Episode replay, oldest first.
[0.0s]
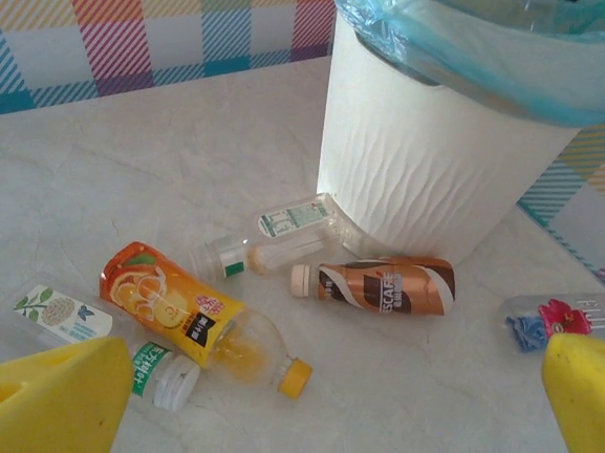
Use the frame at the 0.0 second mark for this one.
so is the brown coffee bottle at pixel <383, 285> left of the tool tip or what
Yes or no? no
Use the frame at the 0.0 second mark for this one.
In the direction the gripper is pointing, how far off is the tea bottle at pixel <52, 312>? Roughly 18.3 cm ahead of the tips.
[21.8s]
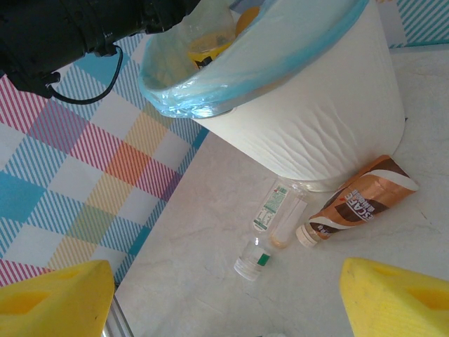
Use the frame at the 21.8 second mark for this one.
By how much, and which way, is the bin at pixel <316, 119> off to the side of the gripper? About 9.6 cm to the right, I think.
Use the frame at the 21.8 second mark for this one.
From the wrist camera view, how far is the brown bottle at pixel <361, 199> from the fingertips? That's about 30.1 cm.
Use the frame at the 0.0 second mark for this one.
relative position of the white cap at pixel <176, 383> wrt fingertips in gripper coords Head 12.2 cm to the left, 19.4 cm down and 15.4 cm forward.
